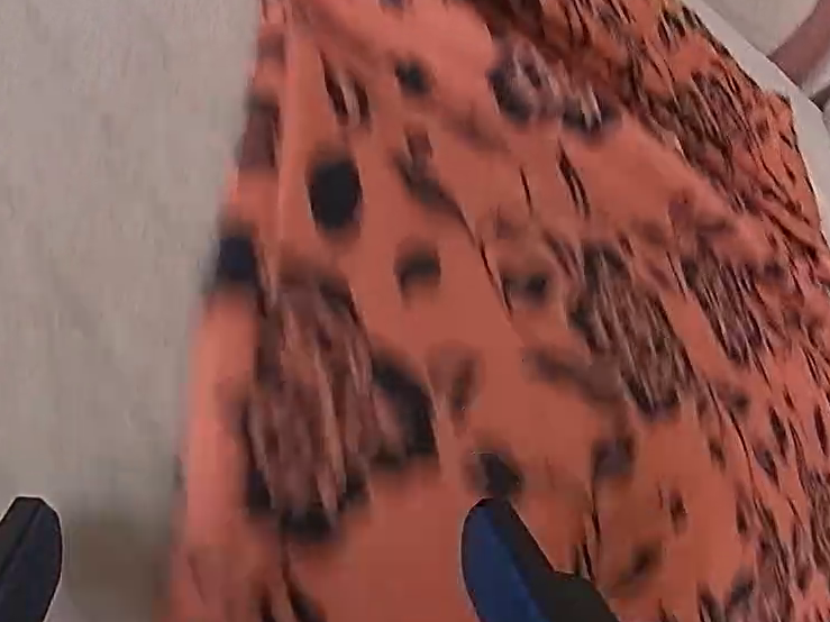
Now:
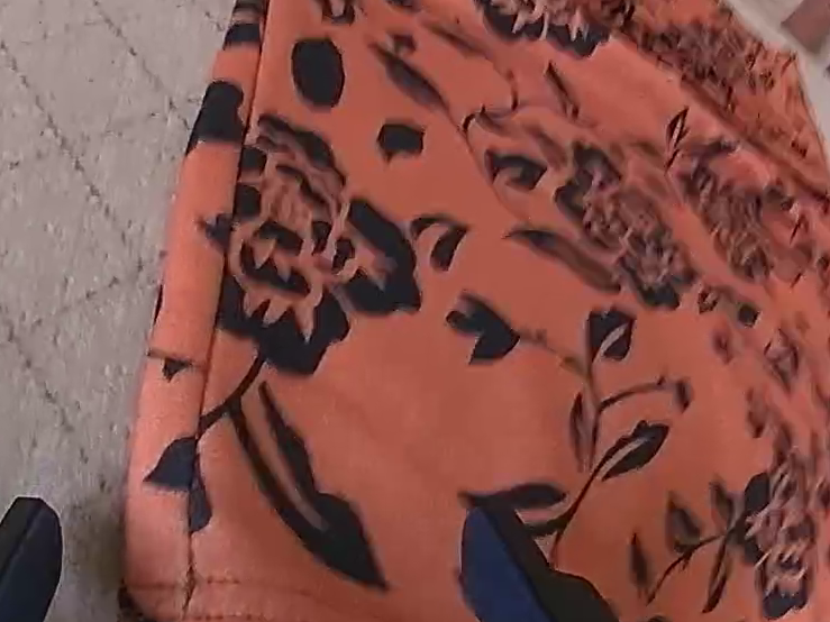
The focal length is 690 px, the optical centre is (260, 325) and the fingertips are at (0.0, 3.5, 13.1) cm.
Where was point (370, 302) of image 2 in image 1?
[384, 452]
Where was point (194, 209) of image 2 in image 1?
[212, 370]
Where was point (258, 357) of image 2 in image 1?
[284, 547]
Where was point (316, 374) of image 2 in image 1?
[339, 557]
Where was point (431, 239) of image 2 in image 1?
[445, 372]
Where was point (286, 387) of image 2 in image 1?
[312, 576]
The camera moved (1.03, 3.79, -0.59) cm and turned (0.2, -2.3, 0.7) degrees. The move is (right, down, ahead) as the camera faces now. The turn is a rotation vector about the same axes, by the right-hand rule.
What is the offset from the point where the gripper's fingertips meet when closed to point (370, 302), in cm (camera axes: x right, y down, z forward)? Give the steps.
Same point in image 1: (384, 452)
Lens distortion: small
Without the rotation = (384, 452) rotated by (-0.2, 2.3, -0.7) degrees = (414, 454)
Disparity in y = 454 - 302 = 152 px
Pixels from centre = 454 - 325 = 129 px
Depth = (focal length × move down - pixels from centre × move ahead) / disparity = (690 × 3.79 - 129 × (-0.59)) / 152 = (2615.1 - (-76.11)) / 152 = 2691.21 / 152 = 17.7 cm
Right of the camera = (x - centre x) × depth / focal length = (370 - 260) × 17.7 / 690 = 2.8 cm
Down from the camera = (y - centre y) × depth / focal length = (302 - 325) × 17.7 / 690 = -0.6 cm
Offset = (right, down, depth) - fingertips = (2.8, -0.6, 17.7) - (0.0, 3.5, 13.1) = (2.8, -4.1, 4.6) cm
Between the fingers? no
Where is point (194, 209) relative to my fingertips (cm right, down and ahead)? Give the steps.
Same point in image 1: (212, 370)
Lens distortion: small
Without the rotation = (212, 370) rotated by (-0.2, 2.3, -0.7) degrees = (240, 373)
Disparity in y = 373 - 209 = 164 px
Pixels from centre = 373 - 325 = 48 px
Depth = (focal length × move down - pixels from centre × move ahead) / disparity = (690 × 3.79 - 48 × (-0.59)) / 164 = (2615.1 - (-28.32)) / 164 = 2643.42 / 164 = 16.1 cm
Right of the camera = (x - centre x) × depth / focal length = (194 - 260) × 16.1 / 690 = -1.5 cm
Down from the camera = (y - centre y) × depth / focal length = (209 - 325) × 16.1 / 690 = -2.7 cm
Offset = (right, down, depth) - fingertips = (-1.5, -2.7, 16.1) - (0.0, 3.5, 13.1) = (-1.5, -6.2, 3.0) cm
Between the fingers? no
